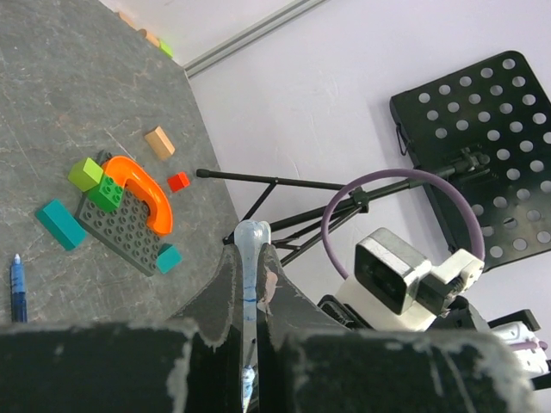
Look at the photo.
<question>From where this photo was taken, how far away is the point at (348, 298) in cm? Digits only.</question>
<answer>26.2</answer>
<question>Give me the direct distance from the point at (441, 370) to the point at (418, 54). In cm, please. Digits only.</question>
<answer>92.3</answer>
<question>I'd like to know how much farther the point at (467, 264) is than the point at (441, 370) from where the camera is. In cm, please. Digits only.</question>
<answer>19.9</answer>
<question>Determine whether the point at (425, 144) is located at a distance greater than 200 cm from the camera.</question>
<answer>no</answer>
<question>What's the z-distance of the point at (436, 194) from the camera in cm? Digits only.</question>
<answer>76.6</answer>
<question>Let me know the depth of the point at (200, 35). In cm, please. Digits only.</question>
<answer>88.2</answer>
<question>Roughly how far is the point at (467, 264) from the point at (200, 35) in the actual scene in cm? Digits only.</question>
<answer>84.3</answer>
<question>please estimate depth for the point at (418, 54)
In cm, please. Digits only.</question>
<answer>83.2</answer>
